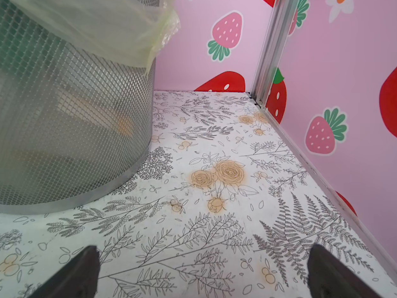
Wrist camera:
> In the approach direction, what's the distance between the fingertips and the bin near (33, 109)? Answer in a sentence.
Moving straight along its axis, the tool tip reaches the level of the bin near (33, 109) after 80 mm.
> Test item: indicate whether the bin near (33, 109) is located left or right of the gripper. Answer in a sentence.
The bin near (33, 109) lies to the gripper's left.
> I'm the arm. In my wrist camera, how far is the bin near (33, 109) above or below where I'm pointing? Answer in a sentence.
The up/down move of the end effector in its own frame that lines it up with the bin near (33, 109) is 37 mm up.
